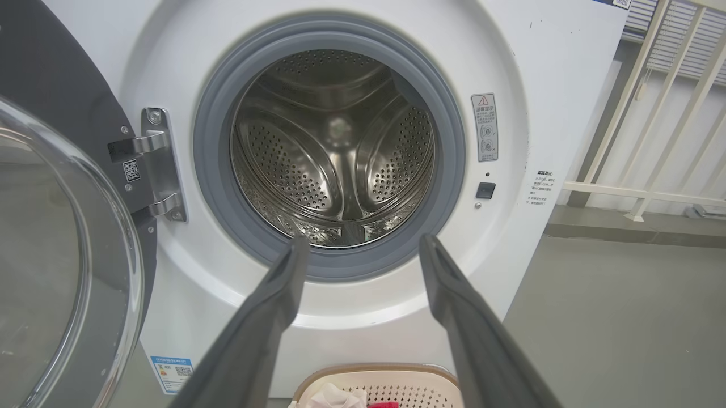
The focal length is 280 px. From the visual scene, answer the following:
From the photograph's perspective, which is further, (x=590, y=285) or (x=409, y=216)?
(x=590, y=285)

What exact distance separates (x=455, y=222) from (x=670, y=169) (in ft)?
6.05

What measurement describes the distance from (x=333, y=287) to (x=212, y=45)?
1.145ft

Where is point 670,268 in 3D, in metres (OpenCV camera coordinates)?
(1.397, 0.217, 1.187)

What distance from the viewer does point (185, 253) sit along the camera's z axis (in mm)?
385

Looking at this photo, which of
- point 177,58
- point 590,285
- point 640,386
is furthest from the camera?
point 590,285

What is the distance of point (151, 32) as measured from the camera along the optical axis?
261mm

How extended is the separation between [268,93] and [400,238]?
0.47 meters

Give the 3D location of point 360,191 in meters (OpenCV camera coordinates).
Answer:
(-0.011, -0.077, 0.756)

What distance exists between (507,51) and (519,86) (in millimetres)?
40

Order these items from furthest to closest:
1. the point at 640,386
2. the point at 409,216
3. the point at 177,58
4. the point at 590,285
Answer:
the point at 590,285 → the point at 640,386 → the point at 409,216 → the point at 177,58

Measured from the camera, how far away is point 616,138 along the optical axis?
56.86 inches

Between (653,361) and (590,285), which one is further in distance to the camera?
(590,285)

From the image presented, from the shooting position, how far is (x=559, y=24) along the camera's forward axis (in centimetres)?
27.4

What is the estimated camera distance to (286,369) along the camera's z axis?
48.6cm

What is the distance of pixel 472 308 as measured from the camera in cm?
6.9

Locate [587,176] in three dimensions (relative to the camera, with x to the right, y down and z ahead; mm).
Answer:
(1267, -251, 1525)

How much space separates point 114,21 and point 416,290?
1.610ft

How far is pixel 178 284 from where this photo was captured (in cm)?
38.8

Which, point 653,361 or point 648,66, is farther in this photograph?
point 648,66

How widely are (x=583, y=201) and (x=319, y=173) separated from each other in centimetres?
167.6

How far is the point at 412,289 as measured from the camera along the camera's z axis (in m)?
0.44

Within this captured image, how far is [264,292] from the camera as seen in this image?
0.08 metres
